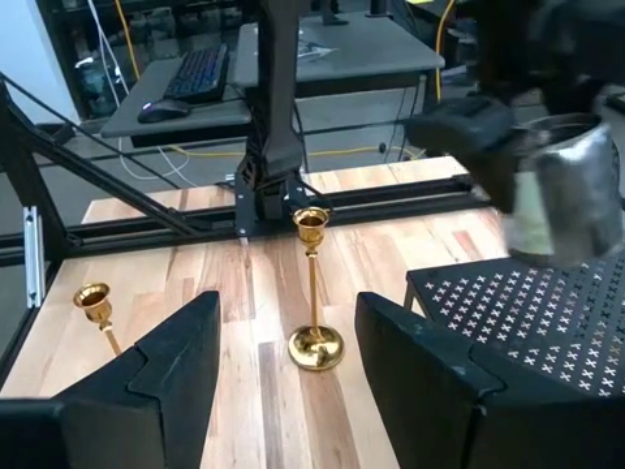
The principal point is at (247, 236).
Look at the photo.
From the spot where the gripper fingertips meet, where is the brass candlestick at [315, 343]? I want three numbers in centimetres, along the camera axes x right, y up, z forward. (6.1, -11.1, 39.4)
